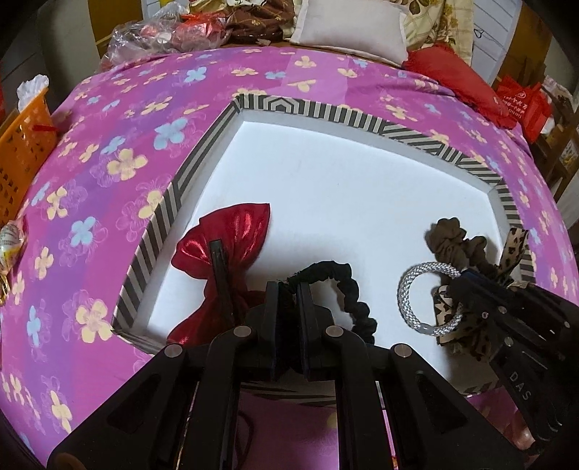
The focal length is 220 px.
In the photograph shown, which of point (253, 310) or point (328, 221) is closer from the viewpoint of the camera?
point (253, 310)

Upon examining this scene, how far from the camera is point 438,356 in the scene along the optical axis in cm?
11.8

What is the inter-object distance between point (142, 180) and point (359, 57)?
0.727 m

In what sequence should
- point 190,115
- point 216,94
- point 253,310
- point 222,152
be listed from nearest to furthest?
1. point 253,310
2. point 222,152
3. point 190,115
4. point 216,94

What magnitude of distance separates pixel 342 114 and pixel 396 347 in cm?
20.0

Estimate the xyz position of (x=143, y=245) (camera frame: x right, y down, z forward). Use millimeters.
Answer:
(-82, 5, 110)

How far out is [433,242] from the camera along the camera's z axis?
0.156m

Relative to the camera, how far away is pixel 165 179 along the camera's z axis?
179 millimetres

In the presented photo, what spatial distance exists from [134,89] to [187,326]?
0.449 meters

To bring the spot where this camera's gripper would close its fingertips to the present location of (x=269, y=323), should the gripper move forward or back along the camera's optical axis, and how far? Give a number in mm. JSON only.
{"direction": "back", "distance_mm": 47}

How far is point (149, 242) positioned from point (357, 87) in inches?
12.96

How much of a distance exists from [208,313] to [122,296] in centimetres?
5.1

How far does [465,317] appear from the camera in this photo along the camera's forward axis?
0.118m

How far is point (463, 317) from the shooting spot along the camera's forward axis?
119mm

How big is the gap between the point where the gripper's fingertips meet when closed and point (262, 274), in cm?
2.2

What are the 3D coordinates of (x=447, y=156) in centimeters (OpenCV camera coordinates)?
(17.8, -8.8, 18.7)

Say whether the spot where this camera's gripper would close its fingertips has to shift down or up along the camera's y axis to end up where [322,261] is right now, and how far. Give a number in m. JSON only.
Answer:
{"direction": "up", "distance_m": 0.019}

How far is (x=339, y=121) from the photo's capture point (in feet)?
0.642

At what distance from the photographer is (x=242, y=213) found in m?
0.142

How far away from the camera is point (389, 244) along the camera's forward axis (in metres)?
0.159

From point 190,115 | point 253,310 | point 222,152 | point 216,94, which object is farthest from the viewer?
point 216,94

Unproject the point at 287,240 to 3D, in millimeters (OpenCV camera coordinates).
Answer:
(1, 3, 155)

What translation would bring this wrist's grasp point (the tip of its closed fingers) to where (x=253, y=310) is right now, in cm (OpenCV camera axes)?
(-1.5, -0.1, -3.2)

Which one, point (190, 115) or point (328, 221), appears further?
point (190, 115)

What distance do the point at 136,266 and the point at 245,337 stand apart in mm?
79

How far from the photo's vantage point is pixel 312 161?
0.631 feet

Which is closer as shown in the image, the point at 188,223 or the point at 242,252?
the point at 242,252
